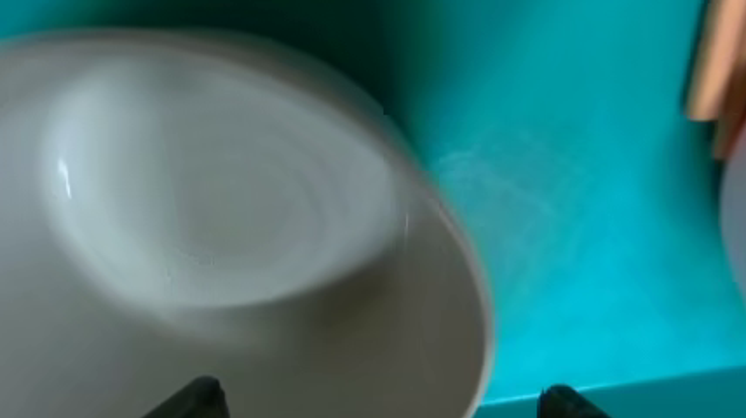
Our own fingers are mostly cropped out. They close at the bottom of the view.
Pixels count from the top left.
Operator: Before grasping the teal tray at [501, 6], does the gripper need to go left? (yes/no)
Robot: no
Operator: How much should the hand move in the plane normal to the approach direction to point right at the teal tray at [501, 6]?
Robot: right: 26 mm / up: 58 mm
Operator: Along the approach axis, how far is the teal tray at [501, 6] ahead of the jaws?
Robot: 57 mm
